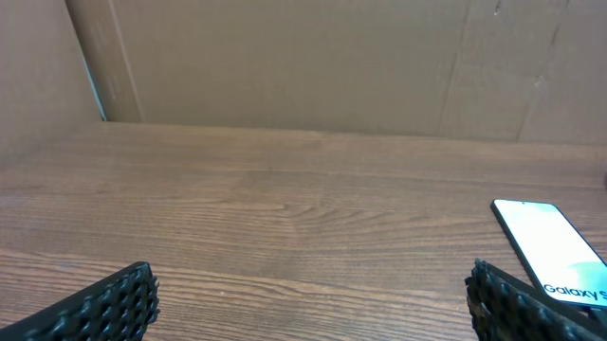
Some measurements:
fingertip plane to the phone at (565, 268) (mm): 159
fingertip-to-phone at (565, 268) lateral offset (mm): right 260
